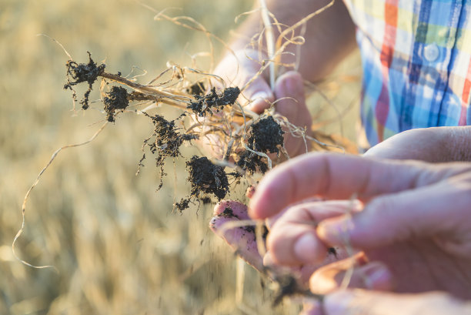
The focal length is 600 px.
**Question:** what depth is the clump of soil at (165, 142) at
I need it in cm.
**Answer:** 36.5 cm or so.

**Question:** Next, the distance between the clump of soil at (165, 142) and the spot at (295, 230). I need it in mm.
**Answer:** I'd say 121 mm.

